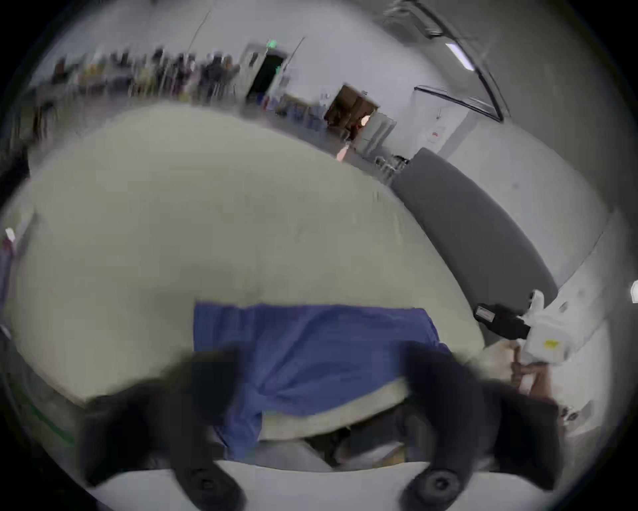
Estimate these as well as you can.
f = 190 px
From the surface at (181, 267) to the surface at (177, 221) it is 4 inches.
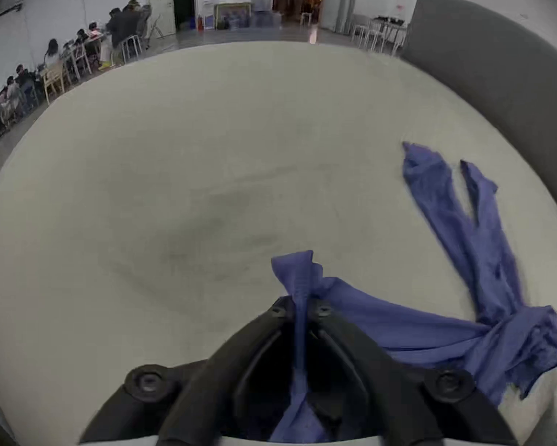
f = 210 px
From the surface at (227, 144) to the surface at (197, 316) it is 10 inches.
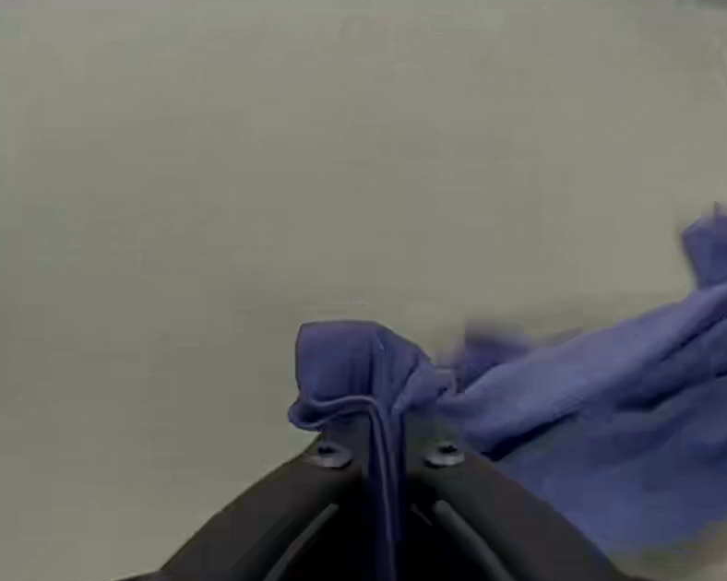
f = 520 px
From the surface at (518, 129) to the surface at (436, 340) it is 12 inches.
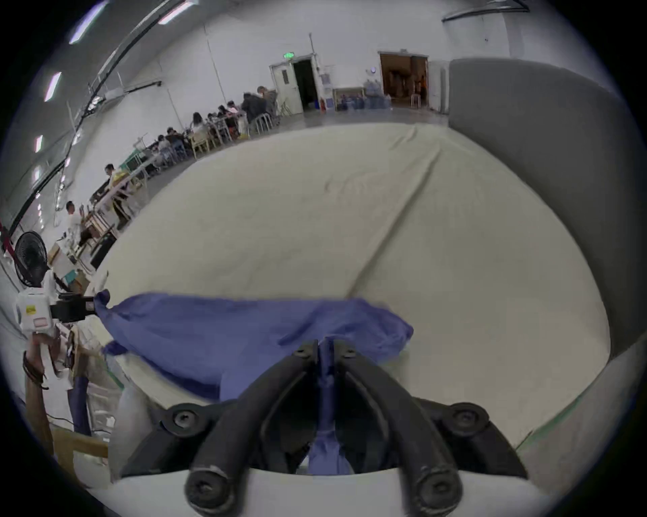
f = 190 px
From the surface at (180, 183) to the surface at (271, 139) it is 26 inches.
